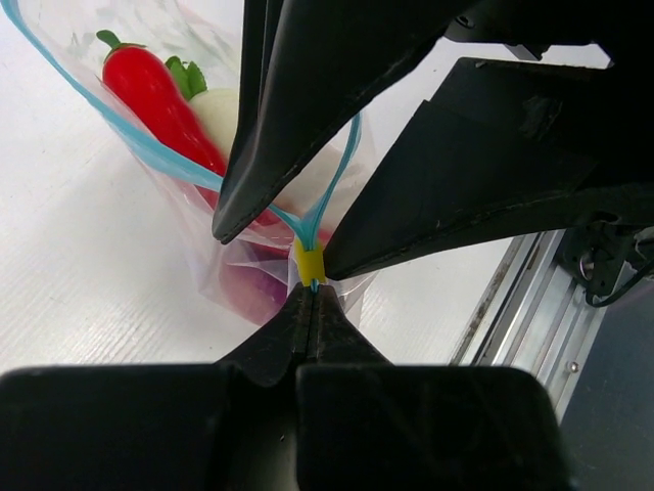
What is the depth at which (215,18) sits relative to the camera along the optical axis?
328mm

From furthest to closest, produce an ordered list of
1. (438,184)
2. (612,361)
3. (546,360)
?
(612,361) > (546,360) > (438,184)

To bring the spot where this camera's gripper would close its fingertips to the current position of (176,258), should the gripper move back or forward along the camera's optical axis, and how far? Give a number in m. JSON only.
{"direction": "forward", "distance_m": 0.136}

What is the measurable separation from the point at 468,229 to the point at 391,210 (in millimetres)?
23

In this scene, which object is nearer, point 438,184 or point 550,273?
point 438,184

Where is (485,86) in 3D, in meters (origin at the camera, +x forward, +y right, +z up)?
(0.091, 0.036, 0.038)

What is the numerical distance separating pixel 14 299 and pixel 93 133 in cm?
12.3

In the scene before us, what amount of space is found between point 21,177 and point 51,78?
7.6 centimetres

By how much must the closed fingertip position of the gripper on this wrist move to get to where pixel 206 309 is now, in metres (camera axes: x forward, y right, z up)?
(0.136, -0.082, -0.025)

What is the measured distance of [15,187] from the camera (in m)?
0.263

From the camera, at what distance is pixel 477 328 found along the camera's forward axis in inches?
13.86

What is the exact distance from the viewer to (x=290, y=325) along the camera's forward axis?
0.337 ft

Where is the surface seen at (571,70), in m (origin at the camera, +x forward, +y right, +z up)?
(0.074, 0.045, 0.034)

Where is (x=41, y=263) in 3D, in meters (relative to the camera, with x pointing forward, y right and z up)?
(0.259, -0.189, -0.008)

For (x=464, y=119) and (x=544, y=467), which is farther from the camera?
(x=464, y=119)

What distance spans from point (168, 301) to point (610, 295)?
0.415 metres

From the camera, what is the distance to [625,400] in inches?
15.30

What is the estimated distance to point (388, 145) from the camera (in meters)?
0.358

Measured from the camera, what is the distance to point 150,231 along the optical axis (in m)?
0.284

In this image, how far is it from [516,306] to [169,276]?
0.302m

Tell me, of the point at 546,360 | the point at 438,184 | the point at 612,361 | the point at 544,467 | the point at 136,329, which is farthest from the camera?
the point at 612,361

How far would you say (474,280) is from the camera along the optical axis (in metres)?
0.360

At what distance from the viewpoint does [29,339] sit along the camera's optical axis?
250 mm

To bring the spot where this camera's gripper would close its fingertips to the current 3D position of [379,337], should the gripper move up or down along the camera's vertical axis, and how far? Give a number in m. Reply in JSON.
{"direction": "down", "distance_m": 0.053}

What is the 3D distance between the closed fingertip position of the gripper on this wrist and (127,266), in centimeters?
18.4

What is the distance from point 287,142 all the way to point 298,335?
4.6 cm
